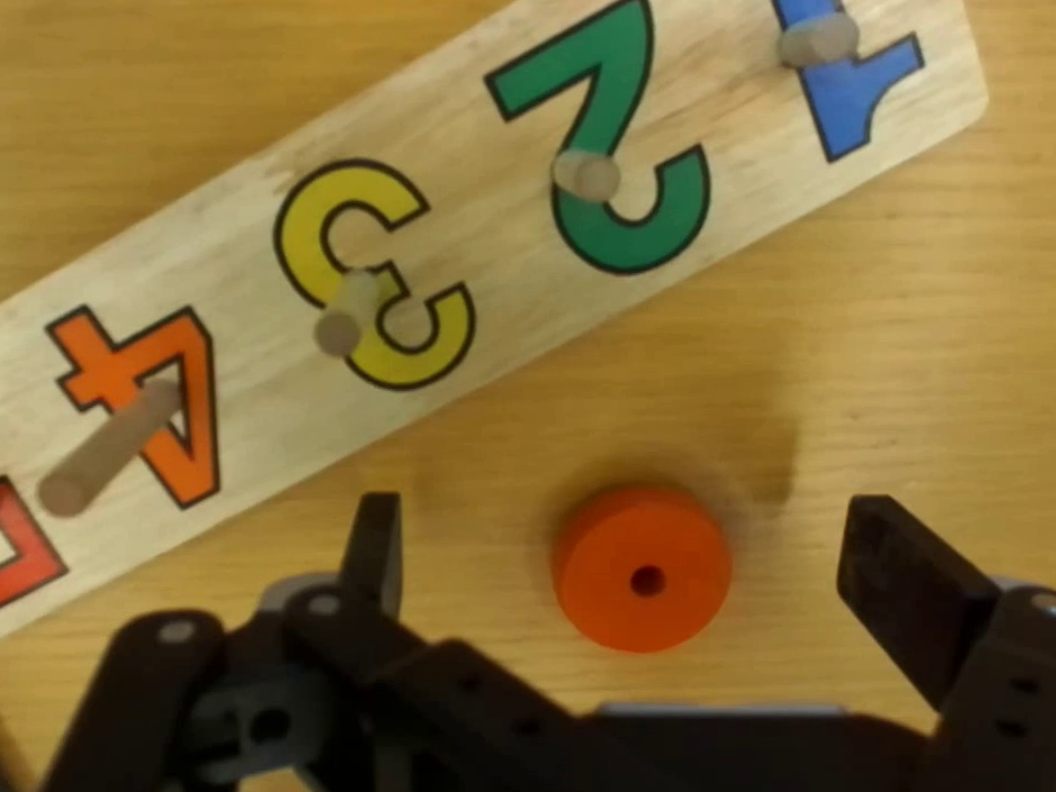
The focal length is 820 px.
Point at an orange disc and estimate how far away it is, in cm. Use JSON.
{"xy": [642, 548], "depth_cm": 16.6}
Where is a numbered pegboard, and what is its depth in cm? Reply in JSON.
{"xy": [444, 242], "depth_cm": 14.0}
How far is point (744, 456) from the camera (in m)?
0.171
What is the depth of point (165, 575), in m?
0.174
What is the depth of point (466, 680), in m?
0.091
